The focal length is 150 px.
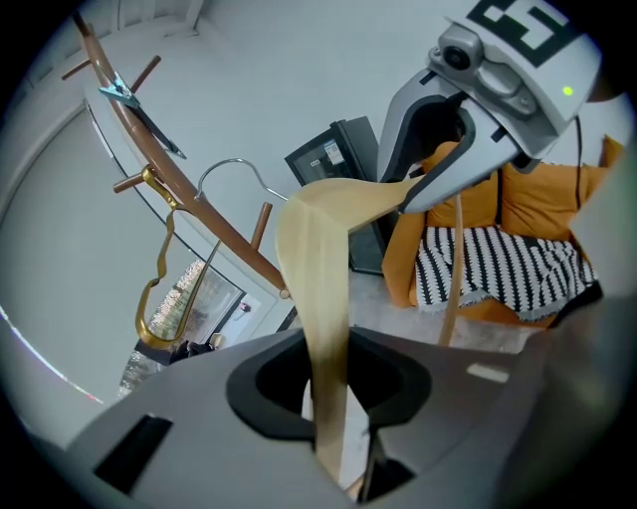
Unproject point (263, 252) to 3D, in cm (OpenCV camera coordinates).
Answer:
(-40.5, -1.0, 104.1)

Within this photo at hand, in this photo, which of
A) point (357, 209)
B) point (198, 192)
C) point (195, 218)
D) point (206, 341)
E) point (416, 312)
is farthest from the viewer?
point (206, 341)

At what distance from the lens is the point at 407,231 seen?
65.5cm

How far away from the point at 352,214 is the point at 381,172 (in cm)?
5.5

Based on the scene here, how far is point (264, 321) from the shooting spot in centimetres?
110.4

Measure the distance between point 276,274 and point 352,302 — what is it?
970mm

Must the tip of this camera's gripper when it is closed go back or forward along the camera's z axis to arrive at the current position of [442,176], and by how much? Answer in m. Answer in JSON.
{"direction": "back", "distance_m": 0.031}

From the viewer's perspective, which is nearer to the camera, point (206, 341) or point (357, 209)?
point (357, 209)

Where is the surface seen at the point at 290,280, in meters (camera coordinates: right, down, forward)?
(-0.020, 0.019, 0.101)

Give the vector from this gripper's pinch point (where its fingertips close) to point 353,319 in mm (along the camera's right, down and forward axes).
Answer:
(244, 436, 929)

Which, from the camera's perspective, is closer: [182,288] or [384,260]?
[384,260]

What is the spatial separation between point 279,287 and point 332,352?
240 millimetres

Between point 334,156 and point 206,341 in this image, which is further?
point 206,341

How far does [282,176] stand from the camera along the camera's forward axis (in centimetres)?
107.5

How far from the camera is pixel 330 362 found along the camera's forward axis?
84mm

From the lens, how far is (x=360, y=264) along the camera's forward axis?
1.24 meters

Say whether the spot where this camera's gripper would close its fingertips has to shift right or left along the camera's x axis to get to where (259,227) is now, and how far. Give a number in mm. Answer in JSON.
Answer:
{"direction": "left", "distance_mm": 117}

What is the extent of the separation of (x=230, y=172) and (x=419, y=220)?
1167mm

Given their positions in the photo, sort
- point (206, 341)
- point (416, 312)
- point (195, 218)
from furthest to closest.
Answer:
point (206, 341)
point (416, 312)
point (195, 218)

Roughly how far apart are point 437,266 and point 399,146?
68.1cm

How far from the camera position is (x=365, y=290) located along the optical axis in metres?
1.14

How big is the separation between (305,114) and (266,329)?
165.0cm

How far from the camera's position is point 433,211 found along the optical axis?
0.69 metres

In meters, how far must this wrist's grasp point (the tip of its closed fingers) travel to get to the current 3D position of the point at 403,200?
0.12

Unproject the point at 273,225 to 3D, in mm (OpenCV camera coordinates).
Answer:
(-339, -207, 1063)

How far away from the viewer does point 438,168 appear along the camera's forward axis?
8.0 centimetres

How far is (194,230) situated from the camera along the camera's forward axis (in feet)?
2.40
